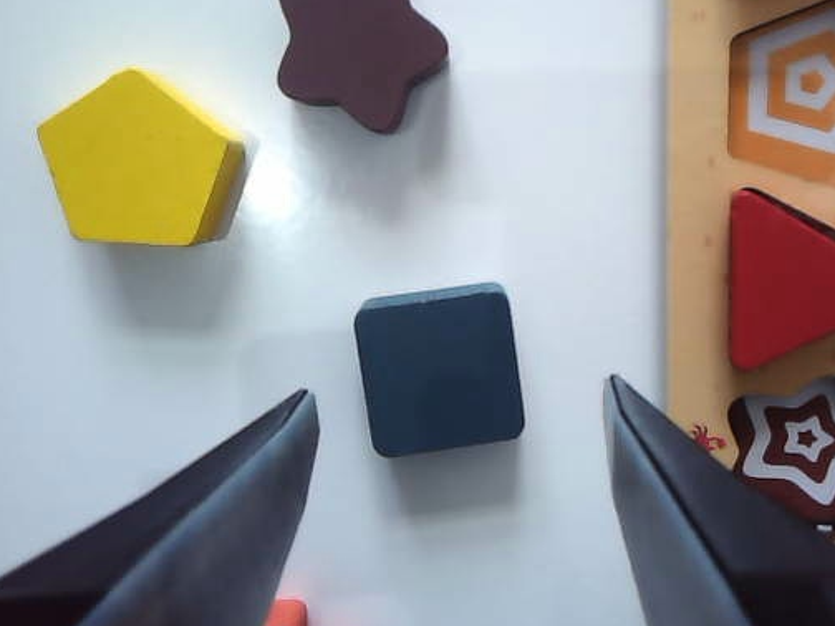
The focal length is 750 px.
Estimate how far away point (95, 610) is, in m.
0.058
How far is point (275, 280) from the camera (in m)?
0.171
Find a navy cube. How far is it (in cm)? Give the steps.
Position in the image: (436, 348)
Edge pixels: (428, 292), (451, 446)
Apparent size = √((451 − 428)² + (446 − 292)²) = 156 px
True size ≈ 3.5 cm
Depth = focal length × true size ÷ apparent size = 750 × 3.5 ÷ 156 = 16.8 cm
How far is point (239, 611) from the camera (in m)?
0.084
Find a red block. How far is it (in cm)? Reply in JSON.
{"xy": [804, 280], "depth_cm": 15.8}
